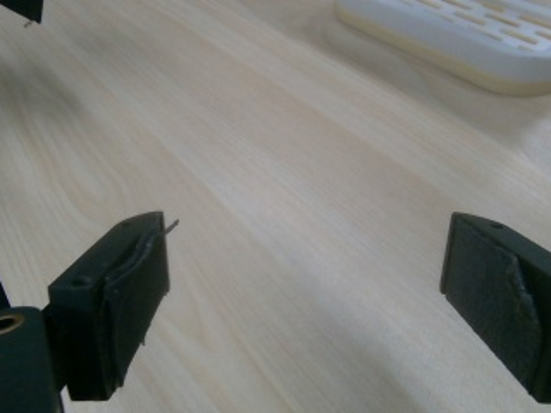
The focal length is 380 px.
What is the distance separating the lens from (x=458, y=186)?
0.585 ft

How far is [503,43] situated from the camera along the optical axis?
0.194 metres

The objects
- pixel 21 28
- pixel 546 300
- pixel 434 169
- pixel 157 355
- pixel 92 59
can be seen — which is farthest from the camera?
pixel 21 28

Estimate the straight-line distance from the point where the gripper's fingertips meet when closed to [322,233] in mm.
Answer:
64

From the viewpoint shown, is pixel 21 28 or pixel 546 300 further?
pixel 21 28

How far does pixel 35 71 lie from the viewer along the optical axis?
28.4cm

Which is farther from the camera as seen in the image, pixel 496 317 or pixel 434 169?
pixel 434 169

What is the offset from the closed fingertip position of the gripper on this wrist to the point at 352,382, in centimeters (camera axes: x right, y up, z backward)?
(2.1, -5.9, -2.7)

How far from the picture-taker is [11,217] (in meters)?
0.207

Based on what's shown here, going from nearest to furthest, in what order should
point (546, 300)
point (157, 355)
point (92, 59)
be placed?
point (546, 300) → point (157, 355) → point (92, 59)

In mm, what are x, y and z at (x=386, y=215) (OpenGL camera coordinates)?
(52, -4, -175)

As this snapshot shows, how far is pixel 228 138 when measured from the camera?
0.216m

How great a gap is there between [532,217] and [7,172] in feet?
0.936

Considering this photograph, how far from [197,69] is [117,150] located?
81mm

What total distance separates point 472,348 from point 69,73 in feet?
1.005

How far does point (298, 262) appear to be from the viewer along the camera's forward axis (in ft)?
0.555

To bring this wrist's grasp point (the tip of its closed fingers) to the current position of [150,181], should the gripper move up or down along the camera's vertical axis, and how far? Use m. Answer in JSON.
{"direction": "up", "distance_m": 0.020}

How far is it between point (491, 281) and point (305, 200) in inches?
4.37

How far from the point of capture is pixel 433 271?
0.157 meters

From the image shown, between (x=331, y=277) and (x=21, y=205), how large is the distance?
0.179m

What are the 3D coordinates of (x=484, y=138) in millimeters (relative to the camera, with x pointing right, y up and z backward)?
(107, 35, -192)

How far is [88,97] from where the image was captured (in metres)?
0.256

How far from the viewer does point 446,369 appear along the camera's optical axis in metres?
0.136

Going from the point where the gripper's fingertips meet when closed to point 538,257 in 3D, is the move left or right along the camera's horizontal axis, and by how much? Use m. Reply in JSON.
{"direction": "right", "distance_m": 0.045}

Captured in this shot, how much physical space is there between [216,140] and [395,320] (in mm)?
135

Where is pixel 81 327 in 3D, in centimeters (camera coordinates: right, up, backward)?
(-3.3, -2.1, -6.3)

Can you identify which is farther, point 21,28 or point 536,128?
point 21,28
